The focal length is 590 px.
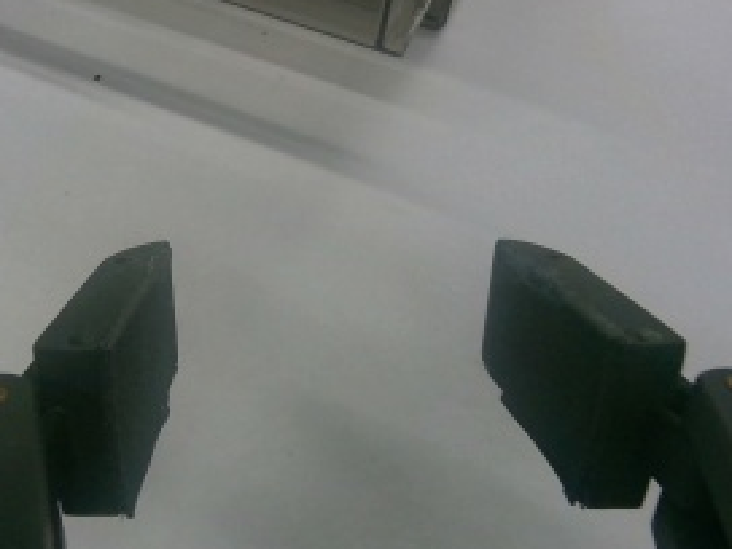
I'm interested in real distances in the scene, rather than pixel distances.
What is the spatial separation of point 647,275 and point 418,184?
7.1cm

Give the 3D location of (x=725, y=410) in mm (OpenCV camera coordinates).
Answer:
(39, 15, 70)

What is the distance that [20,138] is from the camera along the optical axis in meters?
0.167

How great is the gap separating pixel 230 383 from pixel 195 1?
158 millimetres

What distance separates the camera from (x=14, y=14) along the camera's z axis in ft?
0.653

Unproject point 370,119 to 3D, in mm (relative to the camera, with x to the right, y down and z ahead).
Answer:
(1, -51, 198)

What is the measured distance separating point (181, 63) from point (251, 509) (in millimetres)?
151

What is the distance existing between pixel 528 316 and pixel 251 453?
0.071 m

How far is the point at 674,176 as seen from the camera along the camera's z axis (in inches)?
8.16

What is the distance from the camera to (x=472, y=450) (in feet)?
0.459

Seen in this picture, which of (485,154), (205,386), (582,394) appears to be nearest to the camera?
(582,394)

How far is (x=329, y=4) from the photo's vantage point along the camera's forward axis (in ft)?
0.528

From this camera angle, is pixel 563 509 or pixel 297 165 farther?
pixel 297 165

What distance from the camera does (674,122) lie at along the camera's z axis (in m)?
0.224

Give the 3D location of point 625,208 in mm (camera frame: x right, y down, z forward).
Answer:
(80, -20, 195)

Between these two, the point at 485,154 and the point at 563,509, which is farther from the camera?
the point at 485,154

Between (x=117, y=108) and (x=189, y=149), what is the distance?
30 mm

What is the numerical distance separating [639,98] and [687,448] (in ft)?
0.613

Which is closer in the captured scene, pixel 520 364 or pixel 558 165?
pixel 520 364

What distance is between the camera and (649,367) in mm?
77

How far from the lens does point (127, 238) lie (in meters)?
0.155

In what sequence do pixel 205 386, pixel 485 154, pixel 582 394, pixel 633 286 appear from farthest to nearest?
pixel 485 154, pixel 633 286, pixel 205 386, pixel 582 394

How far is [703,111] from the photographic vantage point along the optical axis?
23.1cm
